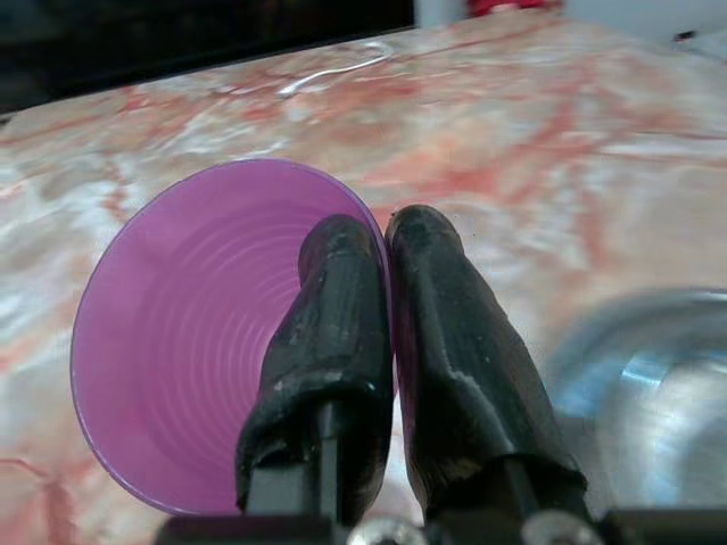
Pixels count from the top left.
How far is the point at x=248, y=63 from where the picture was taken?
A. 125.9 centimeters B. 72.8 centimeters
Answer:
B. 72.8 centimeters
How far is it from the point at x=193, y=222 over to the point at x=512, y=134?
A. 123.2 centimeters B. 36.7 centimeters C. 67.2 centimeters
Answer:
B. 36.7 centimeters
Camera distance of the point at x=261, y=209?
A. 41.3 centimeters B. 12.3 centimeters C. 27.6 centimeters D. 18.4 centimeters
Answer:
B. 12.3 centimeters
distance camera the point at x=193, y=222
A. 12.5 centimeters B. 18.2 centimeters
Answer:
A. 12.5 centimeters
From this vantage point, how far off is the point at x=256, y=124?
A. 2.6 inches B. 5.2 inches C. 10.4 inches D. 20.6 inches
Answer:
D. 20.6 inches
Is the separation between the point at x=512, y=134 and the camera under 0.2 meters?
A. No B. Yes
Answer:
A. No
